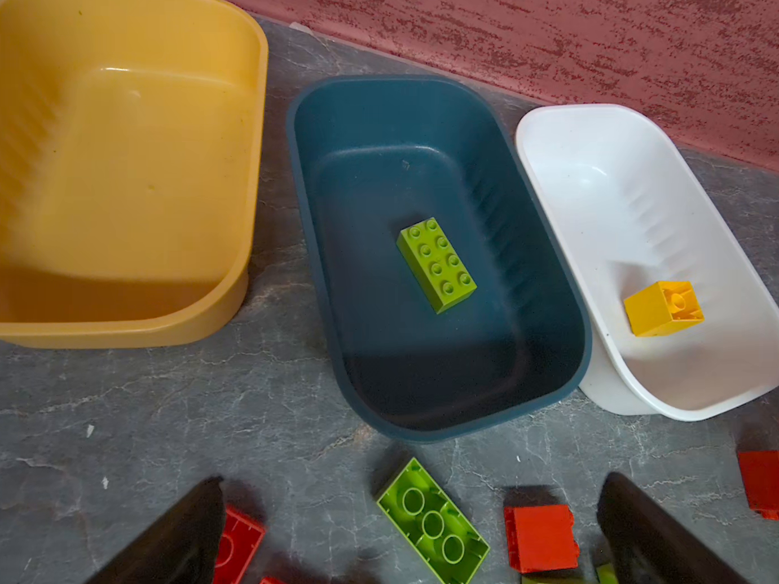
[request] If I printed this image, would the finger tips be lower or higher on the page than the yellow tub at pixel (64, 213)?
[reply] In the image, the finger tips appear lower than the yellow tub at pixel (64, 213).
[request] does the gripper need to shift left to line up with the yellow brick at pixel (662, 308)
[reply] No.
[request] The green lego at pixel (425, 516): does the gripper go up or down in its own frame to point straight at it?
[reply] In the gripper's frame, the vertical direction toward the green lego at pixel (425, 516) is down.
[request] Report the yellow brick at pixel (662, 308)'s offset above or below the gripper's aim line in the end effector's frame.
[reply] The gripper's vertical error to the yellow brick at pixel (662, 308), expressed in its own frame, is 6.4 cm down.
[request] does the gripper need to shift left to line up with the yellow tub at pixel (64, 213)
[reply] Yes.
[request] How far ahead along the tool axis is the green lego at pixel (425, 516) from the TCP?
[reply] About 7.6 cm along the axis.
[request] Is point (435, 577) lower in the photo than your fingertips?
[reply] Yes.
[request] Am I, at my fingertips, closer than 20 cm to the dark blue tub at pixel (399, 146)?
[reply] No.
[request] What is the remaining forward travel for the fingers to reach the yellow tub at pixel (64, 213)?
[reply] Around 19.1 cm forward.
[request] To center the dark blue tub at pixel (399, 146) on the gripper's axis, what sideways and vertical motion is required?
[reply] Move the gripper 0.7 cm left and 3.3 cm up.
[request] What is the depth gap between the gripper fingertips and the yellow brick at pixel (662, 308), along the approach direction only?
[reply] About 19.0 cm, forward only.
